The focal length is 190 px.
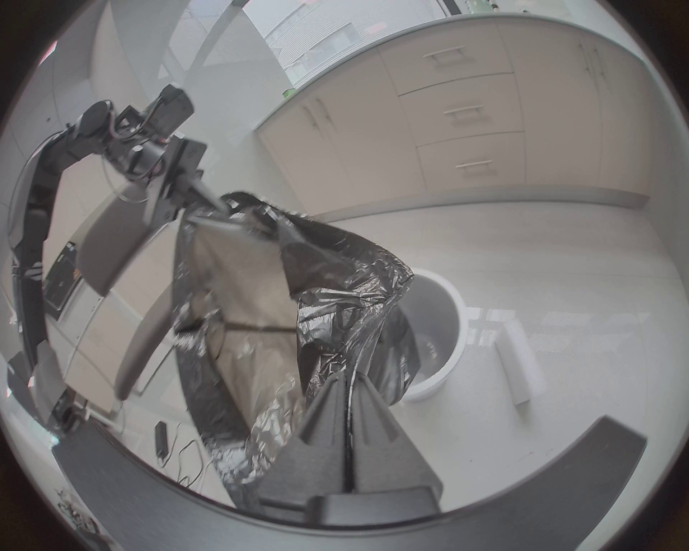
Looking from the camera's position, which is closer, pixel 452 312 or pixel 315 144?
pixel 452 312

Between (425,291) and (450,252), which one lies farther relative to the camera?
(450,252)

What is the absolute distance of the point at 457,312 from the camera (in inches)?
10.02

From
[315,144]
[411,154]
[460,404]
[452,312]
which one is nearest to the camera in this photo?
[452,312]

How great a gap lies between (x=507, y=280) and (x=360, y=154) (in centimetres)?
80.8

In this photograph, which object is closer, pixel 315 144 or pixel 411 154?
pixel 411 154

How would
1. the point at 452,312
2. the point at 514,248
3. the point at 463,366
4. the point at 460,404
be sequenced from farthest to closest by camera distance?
1. the point at 514,248
2. the point at 463,366
3. the point at 460,404
4. the point at 452,312

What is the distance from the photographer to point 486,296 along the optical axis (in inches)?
18.51

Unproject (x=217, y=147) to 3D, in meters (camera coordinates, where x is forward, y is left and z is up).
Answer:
(0.715, 0.653, 0.659)

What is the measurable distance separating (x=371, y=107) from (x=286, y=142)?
519mm

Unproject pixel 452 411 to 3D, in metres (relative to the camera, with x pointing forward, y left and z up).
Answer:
(0.324, -0.242, -0.304)

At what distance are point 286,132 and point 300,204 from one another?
464 mm

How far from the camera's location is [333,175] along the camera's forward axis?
0.95 m

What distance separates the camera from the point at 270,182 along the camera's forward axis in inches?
39.35

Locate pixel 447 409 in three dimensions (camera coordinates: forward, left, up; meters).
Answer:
(0.333, -0.233, -0.302)

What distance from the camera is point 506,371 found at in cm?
31.1

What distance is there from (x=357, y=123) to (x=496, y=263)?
791mm

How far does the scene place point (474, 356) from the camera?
385 millimetres

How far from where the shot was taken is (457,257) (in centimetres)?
61.5

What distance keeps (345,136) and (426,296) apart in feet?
2.68

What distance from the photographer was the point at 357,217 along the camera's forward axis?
3.892ft

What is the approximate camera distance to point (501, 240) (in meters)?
0.56

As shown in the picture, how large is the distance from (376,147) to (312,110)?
0.36 metres
